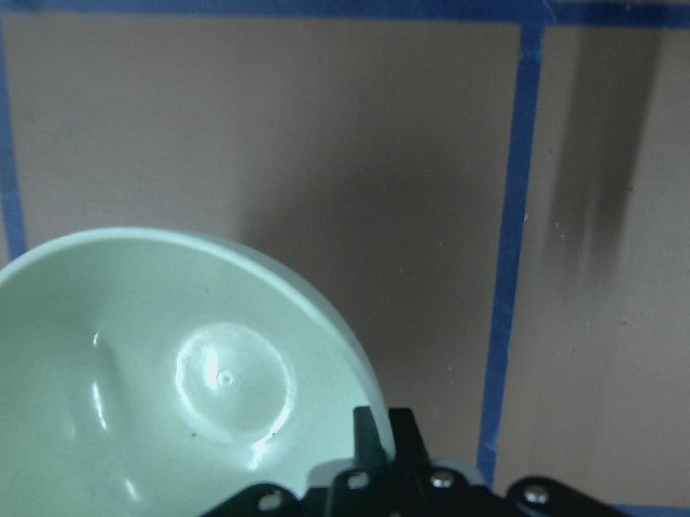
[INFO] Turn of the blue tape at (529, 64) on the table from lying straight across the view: 88°
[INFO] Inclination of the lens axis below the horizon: 76°
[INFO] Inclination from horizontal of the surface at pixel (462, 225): 0°
